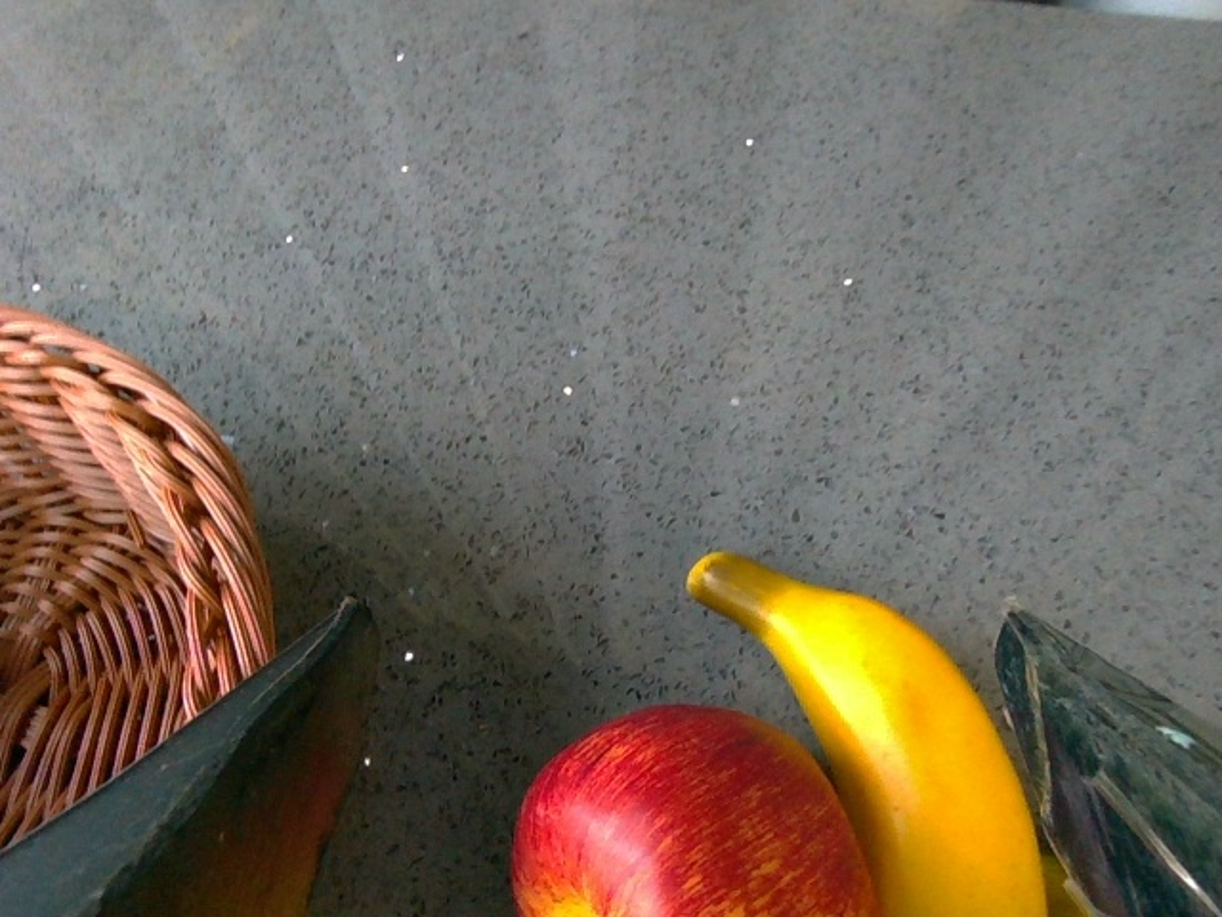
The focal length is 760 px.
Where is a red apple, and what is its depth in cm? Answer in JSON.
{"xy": [680, 810], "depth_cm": 13.7}
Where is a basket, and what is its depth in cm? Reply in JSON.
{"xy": [134, 568], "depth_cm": 22.6}
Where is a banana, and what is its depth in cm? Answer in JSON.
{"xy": [923, 772], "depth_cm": 17.4}
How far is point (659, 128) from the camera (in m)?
0.326
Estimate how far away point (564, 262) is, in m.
0.293
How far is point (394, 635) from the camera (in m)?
0.229
